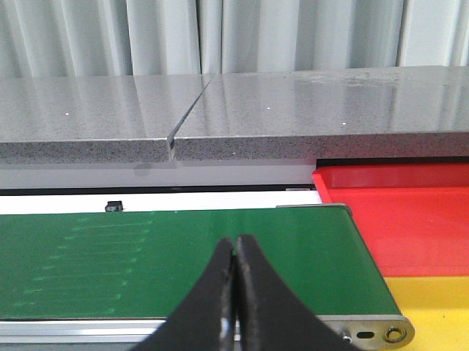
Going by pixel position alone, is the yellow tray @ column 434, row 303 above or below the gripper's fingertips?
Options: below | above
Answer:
below
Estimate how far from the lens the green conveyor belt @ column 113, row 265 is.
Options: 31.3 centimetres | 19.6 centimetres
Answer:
31.3 centimetres
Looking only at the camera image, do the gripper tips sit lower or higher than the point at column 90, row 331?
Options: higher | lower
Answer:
higher
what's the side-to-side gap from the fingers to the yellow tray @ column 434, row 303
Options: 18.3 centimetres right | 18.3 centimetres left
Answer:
18.3 centimetres right
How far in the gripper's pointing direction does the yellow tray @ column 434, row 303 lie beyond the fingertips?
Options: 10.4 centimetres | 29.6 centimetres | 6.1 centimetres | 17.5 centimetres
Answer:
17.5 centimetres
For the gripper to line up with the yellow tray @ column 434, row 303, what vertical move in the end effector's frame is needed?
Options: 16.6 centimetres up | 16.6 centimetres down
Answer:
16.6 centimetres down
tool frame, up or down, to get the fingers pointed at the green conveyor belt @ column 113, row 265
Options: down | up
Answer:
down
